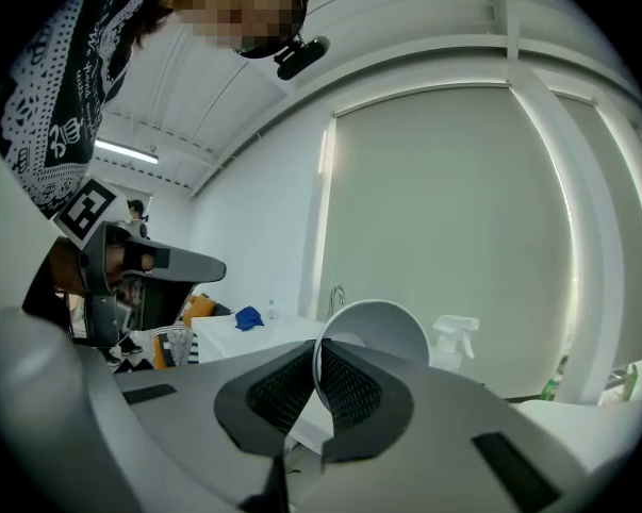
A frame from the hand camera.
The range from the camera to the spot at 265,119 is 143.9 cm.
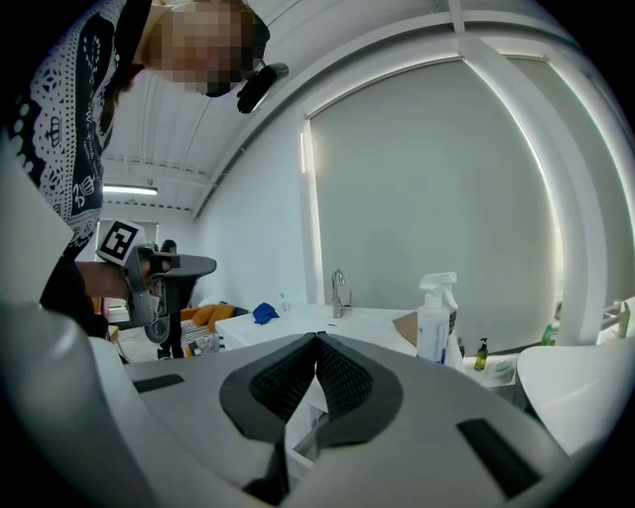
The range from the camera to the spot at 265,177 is 131.0 cm.
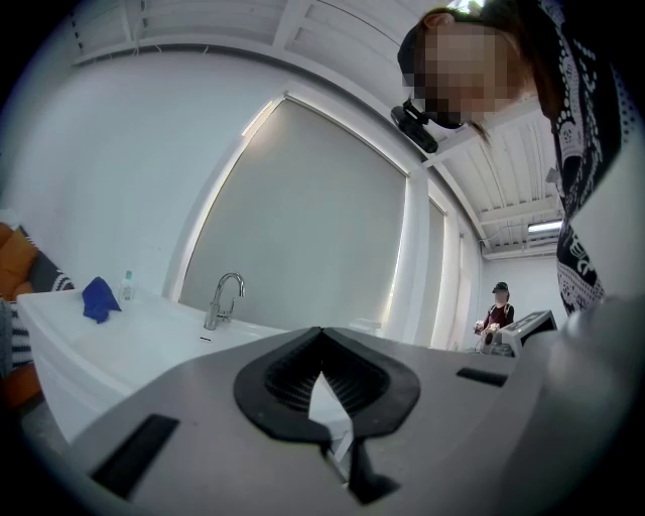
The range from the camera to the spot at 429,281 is 161.3 cm.
